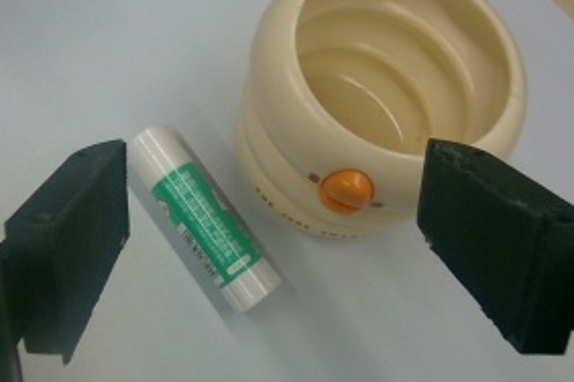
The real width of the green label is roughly 23 millimeters.
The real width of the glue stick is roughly 25 millimeters.
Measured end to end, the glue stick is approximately 94 millimeters.
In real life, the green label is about 56 millimeters long.
